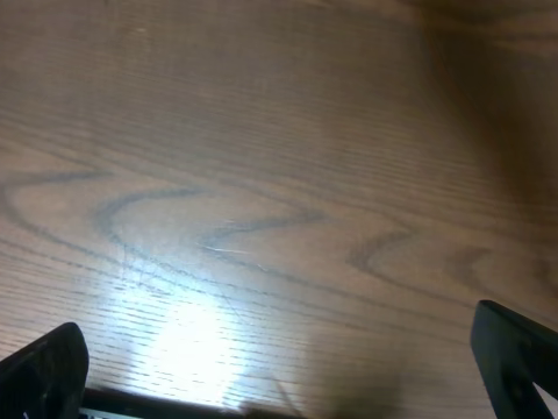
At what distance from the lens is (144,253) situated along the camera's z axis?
33.5 centimetres

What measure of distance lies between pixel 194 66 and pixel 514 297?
1.180 feet

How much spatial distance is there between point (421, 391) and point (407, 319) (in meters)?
0.071

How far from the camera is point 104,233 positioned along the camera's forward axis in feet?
1.091

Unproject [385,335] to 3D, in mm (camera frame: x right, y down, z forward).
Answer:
(98, 117, 352)

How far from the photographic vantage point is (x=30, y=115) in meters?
0.323

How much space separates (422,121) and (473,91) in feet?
0.176

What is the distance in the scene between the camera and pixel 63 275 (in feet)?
1.093

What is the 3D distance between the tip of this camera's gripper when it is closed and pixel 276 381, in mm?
283

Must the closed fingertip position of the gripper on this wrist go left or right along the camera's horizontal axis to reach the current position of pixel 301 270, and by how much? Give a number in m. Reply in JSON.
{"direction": "right", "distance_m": 0.023}

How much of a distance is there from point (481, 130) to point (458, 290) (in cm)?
14.7

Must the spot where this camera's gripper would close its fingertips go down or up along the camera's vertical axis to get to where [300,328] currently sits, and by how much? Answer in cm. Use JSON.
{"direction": "down", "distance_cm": 7.5}

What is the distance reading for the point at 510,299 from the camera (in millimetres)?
356

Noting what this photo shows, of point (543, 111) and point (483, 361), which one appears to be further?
point (543, 111)

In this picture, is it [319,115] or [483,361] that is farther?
[319,115]

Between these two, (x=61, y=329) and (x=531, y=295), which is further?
(x=531, y=295)

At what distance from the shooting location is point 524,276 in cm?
35.5

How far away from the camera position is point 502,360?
0.084 metres

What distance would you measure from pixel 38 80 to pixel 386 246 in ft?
1.122

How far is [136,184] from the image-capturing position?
0.331 m

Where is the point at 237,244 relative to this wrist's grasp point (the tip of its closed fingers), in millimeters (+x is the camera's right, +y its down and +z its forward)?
(-34, -3, 244)

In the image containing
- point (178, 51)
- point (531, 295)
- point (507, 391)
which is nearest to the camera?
point (507, 391)

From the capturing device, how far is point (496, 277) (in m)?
0.354

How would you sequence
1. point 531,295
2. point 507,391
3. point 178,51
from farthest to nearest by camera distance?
point 531,295
point 178,51
point 507,391

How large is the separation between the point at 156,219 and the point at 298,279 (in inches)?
5.46

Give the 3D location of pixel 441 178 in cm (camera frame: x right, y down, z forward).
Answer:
(14.7, -2.8, 34.5)

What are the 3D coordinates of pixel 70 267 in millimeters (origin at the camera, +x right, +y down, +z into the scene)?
(-188, 52, 333)
